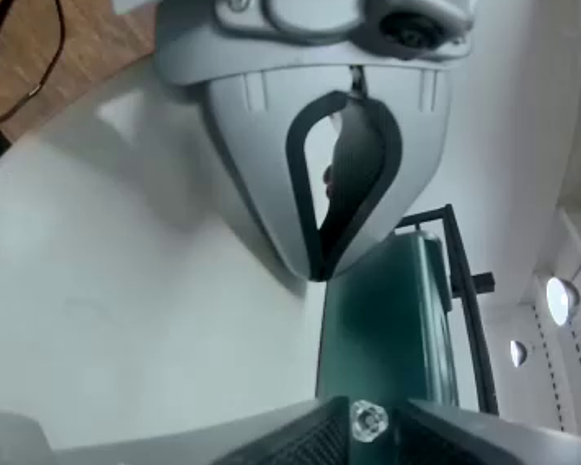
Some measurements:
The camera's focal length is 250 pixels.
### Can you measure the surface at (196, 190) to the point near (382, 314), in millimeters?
116 mm

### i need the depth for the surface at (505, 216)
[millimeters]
1972 mm

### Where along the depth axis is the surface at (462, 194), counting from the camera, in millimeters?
2006 mm

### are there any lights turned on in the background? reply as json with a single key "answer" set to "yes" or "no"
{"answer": "yes"}

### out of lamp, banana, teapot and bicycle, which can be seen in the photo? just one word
lamp

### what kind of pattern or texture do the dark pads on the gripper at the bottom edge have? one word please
ridged

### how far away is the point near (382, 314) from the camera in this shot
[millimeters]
131 mm

